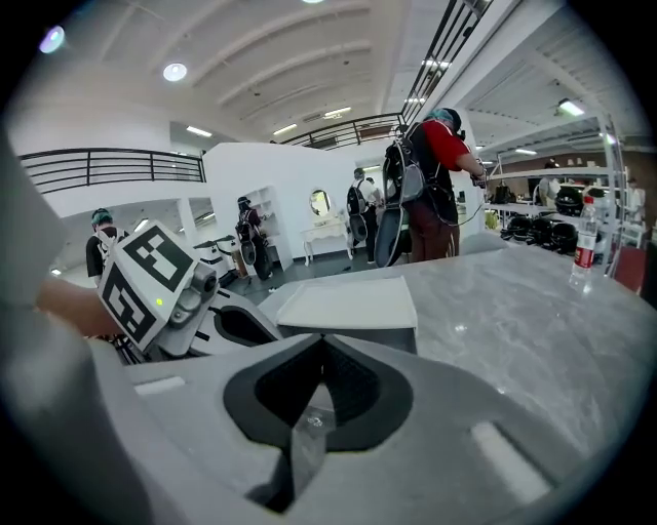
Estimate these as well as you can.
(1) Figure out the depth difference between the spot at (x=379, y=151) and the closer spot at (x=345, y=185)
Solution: 0.56 metres
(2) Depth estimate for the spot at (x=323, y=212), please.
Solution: 3.22 metres
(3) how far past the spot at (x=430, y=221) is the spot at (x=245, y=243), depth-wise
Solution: 2.34 metres
